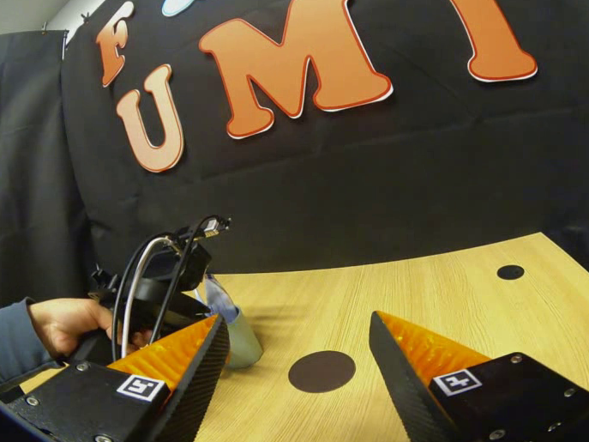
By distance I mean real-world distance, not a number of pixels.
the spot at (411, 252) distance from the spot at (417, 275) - 8 centimeters
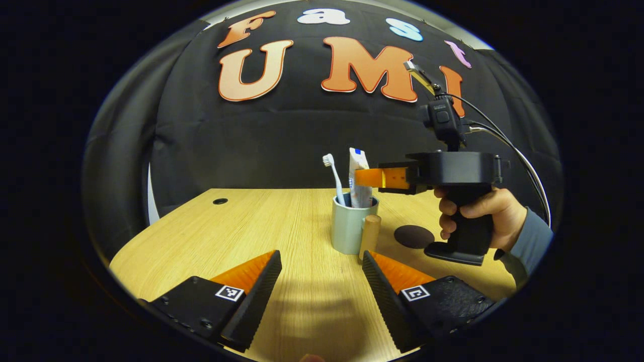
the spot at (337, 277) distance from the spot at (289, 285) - 8 centimeters
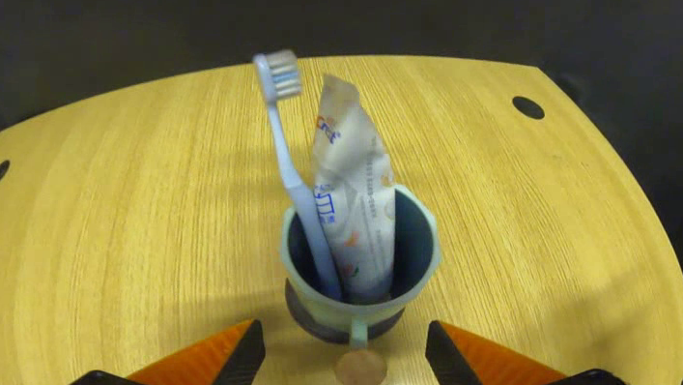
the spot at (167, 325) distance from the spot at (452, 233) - 32 centimeters
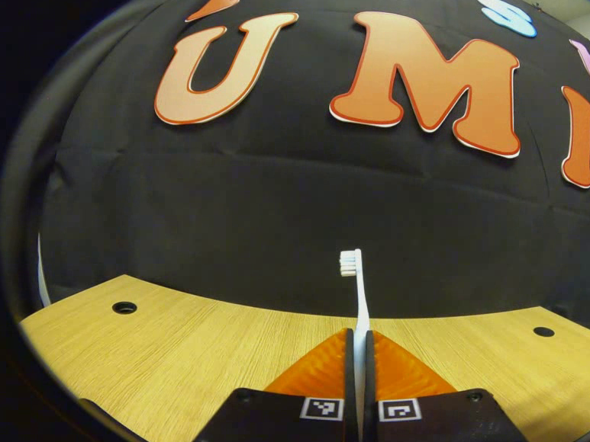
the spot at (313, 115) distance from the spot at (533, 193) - 51 centimeters
